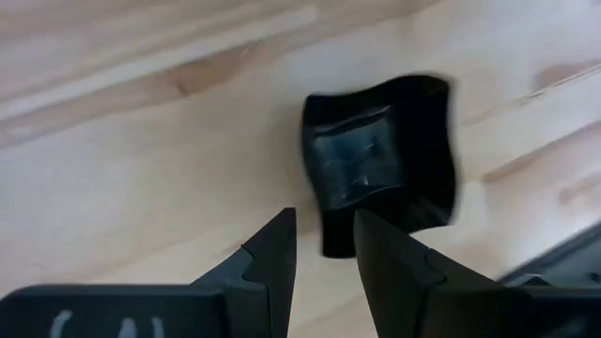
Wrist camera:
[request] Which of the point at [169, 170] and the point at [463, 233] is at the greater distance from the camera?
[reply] The point at [463, 233]
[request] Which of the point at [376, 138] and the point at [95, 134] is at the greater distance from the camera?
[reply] The point at [376, 138]
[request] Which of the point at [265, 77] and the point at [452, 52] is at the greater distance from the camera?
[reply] The point at [452, 52]
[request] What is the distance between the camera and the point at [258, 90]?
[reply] 16.6 cm
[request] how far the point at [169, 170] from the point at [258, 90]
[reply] 6.4 cm
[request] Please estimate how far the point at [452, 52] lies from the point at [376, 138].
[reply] 8.4 cm
